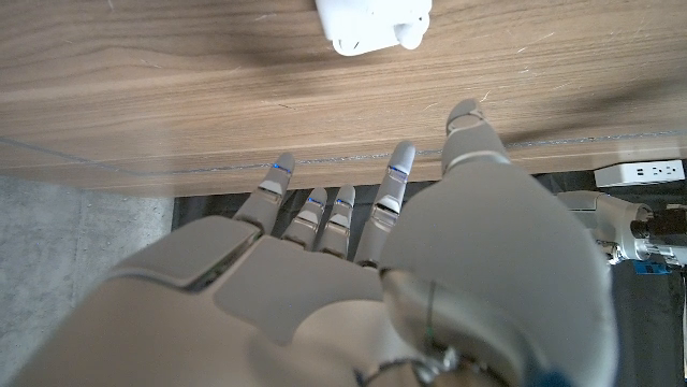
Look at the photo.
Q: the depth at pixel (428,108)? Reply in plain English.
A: Roughly 0.278 meters from the viewpoint.
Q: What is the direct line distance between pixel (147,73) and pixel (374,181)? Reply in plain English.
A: My estimate is 0.498 meters.
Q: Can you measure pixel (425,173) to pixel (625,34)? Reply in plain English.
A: Roughly 0.406 meters.
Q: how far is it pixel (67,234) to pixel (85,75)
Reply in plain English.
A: My estimate is 0.574 meters.
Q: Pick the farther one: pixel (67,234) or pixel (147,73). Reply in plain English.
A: Pixel (67,234), I'd say.
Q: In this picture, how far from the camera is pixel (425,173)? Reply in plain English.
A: It's roughly 0.586 meters from the lens.
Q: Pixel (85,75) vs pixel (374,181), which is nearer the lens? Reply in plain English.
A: Looks like pixel (85,75).
